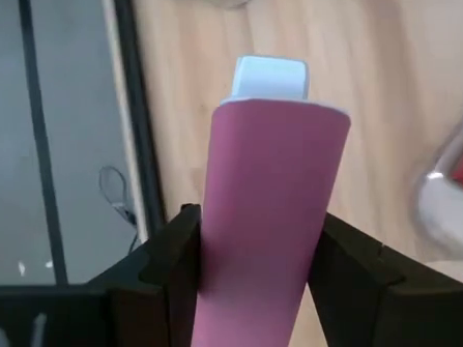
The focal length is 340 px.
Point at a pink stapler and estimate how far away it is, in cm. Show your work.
Location: (270, 202)
Edges: (204, 197), (325, 213)
Size in pixels = sqrt((325 - 204)^2 + (213 - 197)^2) = 122 px
Actual size: about 2.9 cm
Depth = focal length * actual size / size in pixels = 340 * 2.9 / 122 = 8.1 cm
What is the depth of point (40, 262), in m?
1.512
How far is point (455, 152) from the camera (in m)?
0.293
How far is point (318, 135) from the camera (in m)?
0.068
